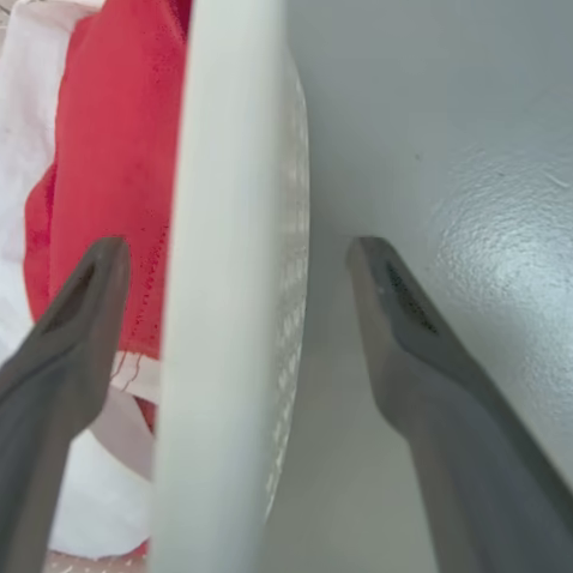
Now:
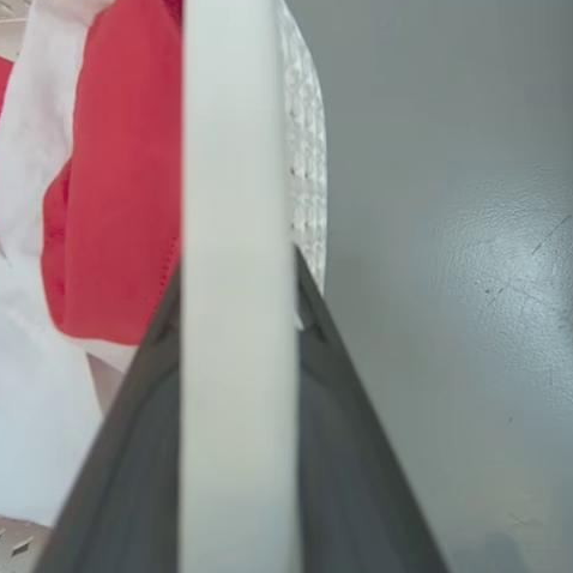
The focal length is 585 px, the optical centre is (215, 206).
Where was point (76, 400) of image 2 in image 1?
out of view
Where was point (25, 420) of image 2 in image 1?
out of view
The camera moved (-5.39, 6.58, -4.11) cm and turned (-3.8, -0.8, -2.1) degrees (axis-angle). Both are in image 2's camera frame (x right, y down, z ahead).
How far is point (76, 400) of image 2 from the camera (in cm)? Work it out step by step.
Match in image 1: out of view, so can't triangulate
Estimated depth ≈ 16.1 cm
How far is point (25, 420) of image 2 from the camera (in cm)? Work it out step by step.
Match in image 1: out of view, so can't triangulate
Estimated depth ≈ 16.4 cm
